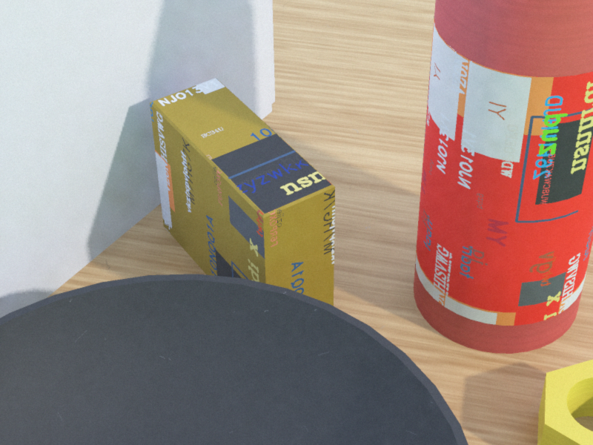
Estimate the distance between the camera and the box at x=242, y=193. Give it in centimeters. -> 40.0 centimetres
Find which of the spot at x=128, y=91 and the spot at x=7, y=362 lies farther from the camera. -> the spot at x=128, y=91
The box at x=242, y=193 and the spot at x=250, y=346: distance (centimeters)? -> 5.2 centimetres
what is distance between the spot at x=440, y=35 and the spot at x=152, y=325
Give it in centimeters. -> 13.8 centimetres
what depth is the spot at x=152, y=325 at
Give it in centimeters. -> 40.0 centimetres
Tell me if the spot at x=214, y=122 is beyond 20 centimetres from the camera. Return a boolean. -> true
